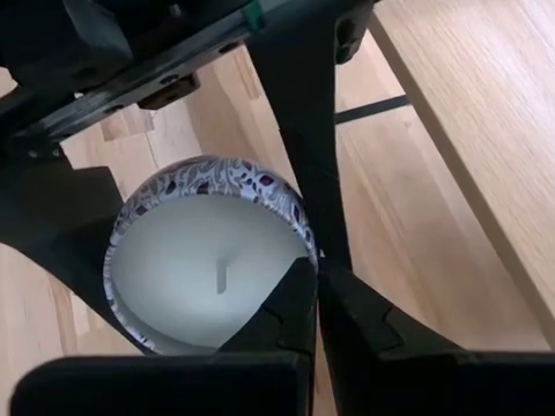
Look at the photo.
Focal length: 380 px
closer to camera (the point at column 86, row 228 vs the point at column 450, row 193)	The point at column 86, row 228.
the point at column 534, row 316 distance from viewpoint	15.4 centimeters.
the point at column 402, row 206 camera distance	32.3 centimeters.
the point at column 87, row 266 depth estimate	11.9 centimeters.
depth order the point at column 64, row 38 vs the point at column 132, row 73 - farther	The point at column 132, row 73.
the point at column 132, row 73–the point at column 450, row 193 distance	29.6 centimeters.
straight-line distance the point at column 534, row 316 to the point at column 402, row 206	17.5 centimeters.
